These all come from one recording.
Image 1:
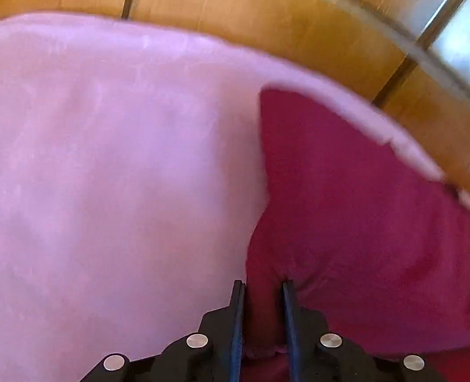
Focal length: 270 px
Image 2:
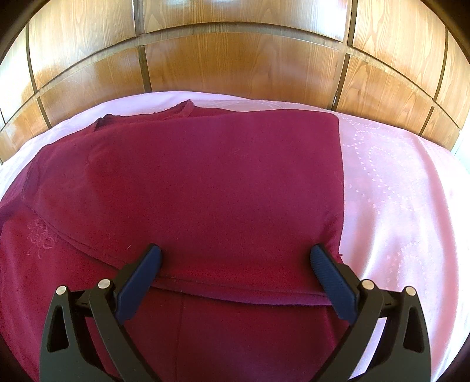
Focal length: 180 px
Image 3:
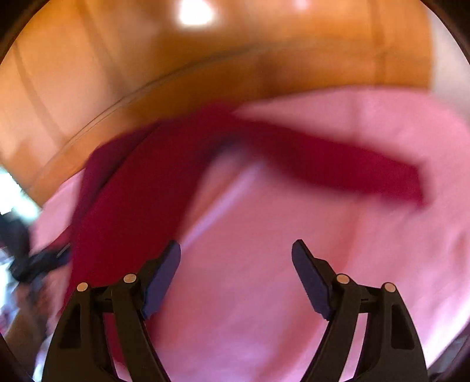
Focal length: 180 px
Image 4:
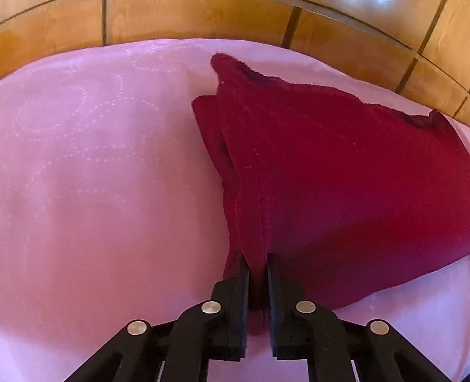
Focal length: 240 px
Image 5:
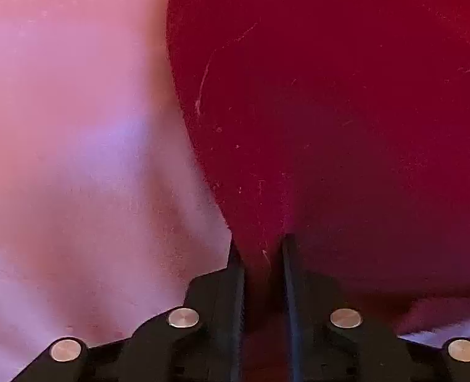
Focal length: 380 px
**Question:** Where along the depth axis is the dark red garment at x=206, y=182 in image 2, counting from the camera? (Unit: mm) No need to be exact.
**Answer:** 122 mm

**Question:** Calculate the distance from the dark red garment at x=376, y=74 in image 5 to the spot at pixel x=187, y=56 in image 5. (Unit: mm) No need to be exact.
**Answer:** 94 mm

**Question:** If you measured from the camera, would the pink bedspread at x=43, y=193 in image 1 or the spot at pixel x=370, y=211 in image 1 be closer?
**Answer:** the pink bedspread at x=43, y=193 in image 1

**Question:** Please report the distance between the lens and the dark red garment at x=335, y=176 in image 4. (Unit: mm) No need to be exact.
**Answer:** 168 mm

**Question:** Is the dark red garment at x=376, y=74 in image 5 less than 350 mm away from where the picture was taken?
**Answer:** yes

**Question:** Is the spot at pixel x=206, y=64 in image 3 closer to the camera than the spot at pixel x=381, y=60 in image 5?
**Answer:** no

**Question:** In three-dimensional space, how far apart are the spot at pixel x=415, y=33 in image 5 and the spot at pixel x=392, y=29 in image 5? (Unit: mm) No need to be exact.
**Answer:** 18 mm

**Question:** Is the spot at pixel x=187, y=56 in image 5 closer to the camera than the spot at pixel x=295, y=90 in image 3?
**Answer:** yes

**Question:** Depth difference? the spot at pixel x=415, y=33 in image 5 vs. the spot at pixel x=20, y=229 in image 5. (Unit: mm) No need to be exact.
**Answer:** 88 mm

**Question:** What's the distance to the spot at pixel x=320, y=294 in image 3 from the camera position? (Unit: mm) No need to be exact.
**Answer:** 73 mm

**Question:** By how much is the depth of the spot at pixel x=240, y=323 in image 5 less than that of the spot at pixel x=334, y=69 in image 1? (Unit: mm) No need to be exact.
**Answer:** 254 mm

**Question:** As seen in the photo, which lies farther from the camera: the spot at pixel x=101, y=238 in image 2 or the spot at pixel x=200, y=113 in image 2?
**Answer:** the spot at pixel x=200, y=113 in image 2

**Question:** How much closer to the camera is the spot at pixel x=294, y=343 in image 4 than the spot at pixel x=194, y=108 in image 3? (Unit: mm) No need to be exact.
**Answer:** 432 mm

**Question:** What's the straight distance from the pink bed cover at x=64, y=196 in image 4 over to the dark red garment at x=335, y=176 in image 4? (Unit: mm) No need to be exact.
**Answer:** 207 mm

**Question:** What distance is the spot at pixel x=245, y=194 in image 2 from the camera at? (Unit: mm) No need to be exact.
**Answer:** 117 mm

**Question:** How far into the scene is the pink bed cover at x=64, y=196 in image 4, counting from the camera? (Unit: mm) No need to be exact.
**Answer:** 149 mm

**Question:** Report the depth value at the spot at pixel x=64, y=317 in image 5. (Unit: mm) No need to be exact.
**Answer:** 112 mm

